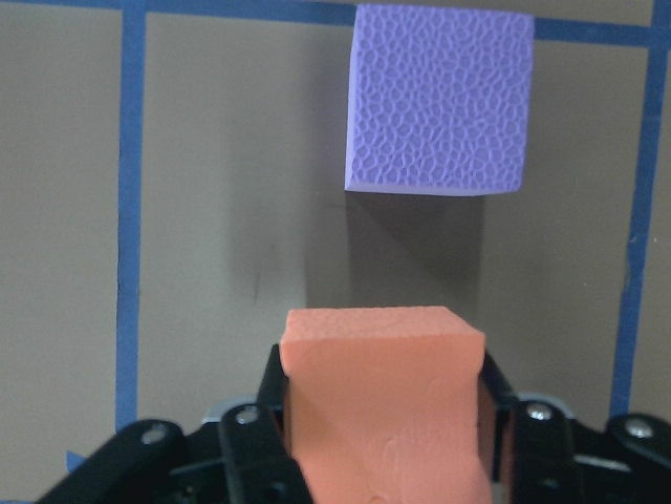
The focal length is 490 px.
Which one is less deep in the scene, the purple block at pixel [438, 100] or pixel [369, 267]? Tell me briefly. The nearer one is the purple block at pixel [438, 100].
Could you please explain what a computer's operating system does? It manages the computer's hardware and lets other programs run on it.
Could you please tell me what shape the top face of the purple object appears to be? Roughly square
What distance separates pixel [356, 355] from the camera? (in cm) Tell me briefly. The camera is 13.7 centimeters from pixel [356, 355].
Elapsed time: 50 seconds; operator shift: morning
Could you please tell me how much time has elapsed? 50 seconds
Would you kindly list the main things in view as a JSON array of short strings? ["purple block", "orange block", "blue tape lines", "black gripper", "grey-brown surface"]
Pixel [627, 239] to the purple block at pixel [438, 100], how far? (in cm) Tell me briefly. It's about 13.3 centimeters.
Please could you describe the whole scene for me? A black gripper at the bottom of the view has a peach-orange block between its fingers. Beyond it, a purple block with a pebbled texture sits near the top of the view. The grey-brown surface below is marked with lines of blue tape.
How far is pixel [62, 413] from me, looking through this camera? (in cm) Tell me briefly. I'd estimate 22.6 centimeters.
